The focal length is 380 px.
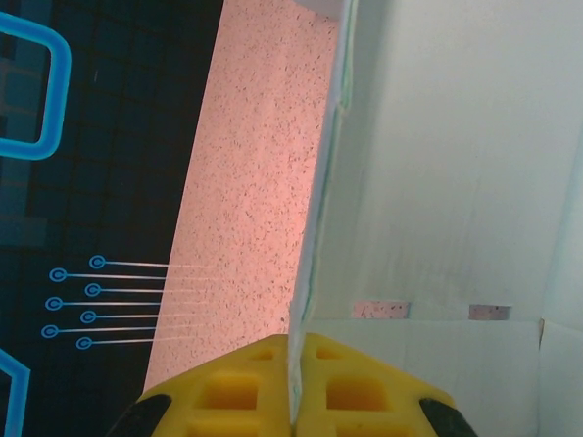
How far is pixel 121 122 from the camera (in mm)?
423

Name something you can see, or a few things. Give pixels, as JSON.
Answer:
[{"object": "paper box", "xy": [447, 176]}]

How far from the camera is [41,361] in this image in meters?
0.459

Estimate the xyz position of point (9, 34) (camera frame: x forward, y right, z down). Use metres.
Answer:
(0.354, -0.267, -0.174)

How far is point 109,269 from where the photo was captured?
466 millimetres

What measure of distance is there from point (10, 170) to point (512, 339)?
45.5 cm

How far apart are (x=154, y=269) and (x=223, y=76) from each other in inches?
10.14

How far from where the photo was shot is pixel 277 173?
0.973 feet

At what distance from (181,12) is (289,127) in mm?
240

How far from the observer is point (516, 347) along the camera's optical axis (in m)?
0.140

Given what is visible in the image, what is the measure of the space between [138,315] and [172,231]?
0.123 metres

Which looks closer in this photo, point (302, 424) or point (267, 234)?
point (302, 424)

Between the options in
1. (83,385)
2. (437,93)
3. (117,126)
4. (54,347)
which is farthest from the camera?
(83,385)

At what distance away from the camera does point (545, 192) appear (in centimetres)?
13.6

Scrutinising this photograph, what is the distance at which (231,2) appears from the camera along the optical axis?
41.5cm

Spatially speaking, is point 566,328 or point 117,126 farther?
point 117,126

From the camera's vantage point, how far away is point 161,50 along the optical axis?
1.382 feet

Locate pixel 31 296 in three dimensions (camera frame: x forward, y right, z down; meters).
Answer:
(0.432, -0.297, 0.089)
